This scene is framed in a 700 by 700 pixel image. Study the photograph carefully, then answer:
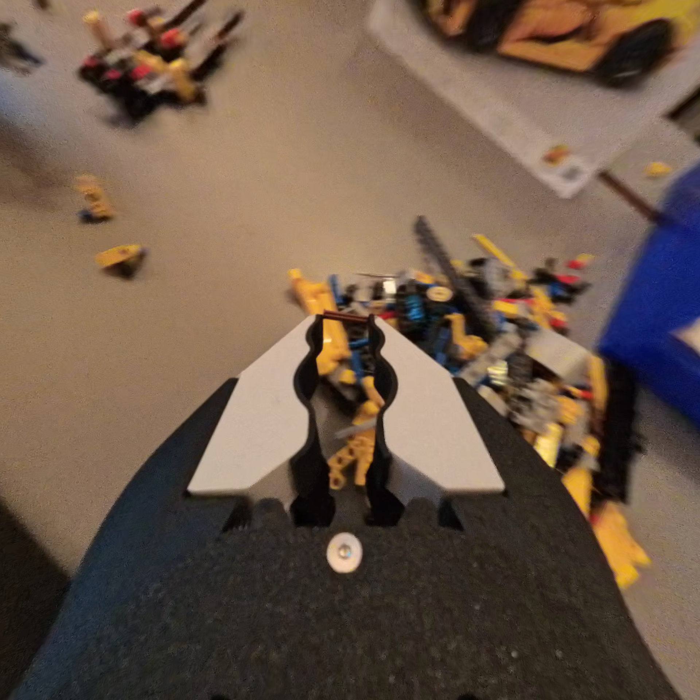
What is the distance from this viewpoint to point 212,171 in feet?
0.716

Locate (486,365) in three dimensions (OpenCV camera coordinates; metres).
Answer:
(0.081, 0.009, 0.175)

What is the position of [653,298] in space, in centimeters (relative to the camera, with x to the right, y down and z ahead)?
(22.4, -3.8, 21.6)

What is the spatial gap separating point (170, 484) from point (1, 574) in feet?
0.459

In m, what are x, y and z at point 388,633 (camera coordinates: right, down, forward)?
(0.005, 0.040, 0.041)

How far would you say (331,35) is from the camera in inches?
11.26

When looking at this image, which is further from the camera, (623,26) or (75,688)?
(623,26)

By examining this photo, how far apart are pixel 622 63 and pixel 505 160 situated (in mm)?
88

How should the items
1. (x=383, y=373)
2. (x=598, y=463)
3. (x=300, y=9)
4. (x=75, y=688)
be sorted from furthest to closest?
1. (x=300, y=9)
2. (x=598, y=463)
3. (x=383, y=373)
4. (x=75, y=688)

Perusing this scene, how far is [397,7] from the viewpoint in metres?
0.269

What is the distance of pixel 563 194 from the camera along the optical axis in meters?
0.283

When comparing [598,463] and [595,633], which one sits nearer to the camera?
[595,633]

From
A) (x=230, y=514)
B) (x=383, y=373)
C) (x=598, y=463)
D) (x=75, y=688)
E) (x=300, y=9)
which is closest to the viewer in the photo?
(x=75, y=688)

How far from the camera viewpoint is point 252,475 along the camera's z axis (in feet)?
0.216

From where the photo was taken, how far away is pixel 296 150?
0.239 metres

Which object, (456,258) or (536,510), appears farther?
(456,258)

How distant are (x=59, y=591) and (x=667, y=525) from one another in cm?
35.9

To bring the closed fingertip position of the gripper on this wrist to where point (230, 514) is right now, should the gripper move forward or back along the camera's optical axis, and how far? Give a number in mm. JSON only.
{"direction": "back", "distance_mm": 93}

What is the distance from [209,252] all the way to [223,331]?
0.059 metres

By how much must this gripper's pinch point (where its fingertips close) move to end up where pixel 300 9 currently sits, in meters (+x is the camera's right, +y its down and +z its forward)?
(-0.047, -0.320, 0.136)

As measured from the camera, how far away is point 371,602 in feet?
0.145

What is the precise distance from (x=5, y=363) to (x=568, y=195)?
442mm

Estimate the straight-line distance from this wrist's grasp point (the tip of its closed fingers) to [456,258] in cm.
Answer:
13.7

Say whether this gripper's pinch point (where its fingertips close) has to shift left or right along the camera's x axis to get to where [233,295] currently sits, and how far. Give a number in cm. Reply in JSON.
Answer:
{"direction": "left", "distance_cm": 7.6}

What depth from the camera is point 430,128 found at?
276mm

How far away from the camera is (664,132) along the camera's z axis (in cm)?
35.0

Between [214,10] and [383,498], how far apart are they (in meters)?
0.428
